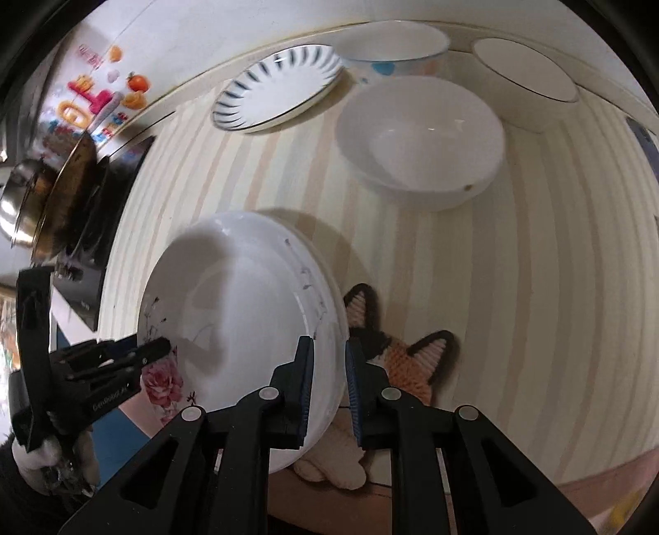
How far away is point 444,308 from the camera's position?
164mm

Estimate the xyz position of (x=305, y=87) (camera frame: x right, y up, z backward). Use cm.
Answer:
(-2.8, 24.2, -25.4)

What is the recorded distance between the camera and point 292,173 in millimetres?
226

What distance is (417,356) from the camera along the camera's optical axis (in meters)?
0.163

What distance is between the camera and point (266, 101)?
0.878 ft

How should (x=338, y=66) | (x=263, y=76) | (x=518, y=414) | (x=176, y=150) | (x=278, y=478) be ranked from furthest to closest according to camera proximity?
(x=176, y=150) > (x=263, y=76) > (x=338, y=66) > (x=278, y=478) > (x=518, y=414)

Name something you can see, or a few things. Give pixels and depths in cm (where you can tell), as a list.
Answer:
- thin-rimmed white bowl [527, 82]
- knitted cat-shaped mat [408, 358]: 16.5 cm
- rose plate [247, 309]: 18.3 cm
- pan [57, 187]
- plain white bowl [420, 140]: 19.3 cm
- blue-petal plate [280, 87]: 26.8 cm

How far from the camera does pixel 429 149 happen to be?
0.189 m

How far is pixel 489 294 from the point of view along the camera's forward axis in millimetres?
155

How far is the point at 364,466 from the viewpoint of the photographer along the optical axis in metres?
0.155

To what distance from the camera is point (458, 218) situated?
0.564ft

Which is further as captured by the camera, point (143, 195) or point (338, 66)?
point (143, 195)

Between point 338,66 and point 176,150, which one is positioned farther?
point 176,150

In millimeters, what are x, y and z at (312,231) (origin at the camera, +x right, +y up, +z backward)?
(-12, 39, -207)

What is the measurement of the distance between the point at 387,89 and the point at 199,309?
23.6 centimetres

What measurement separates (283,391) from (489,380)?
148 millimetres

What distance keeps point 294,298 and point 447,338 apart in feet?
0.352

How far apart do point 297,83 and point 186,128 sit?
20.9cm
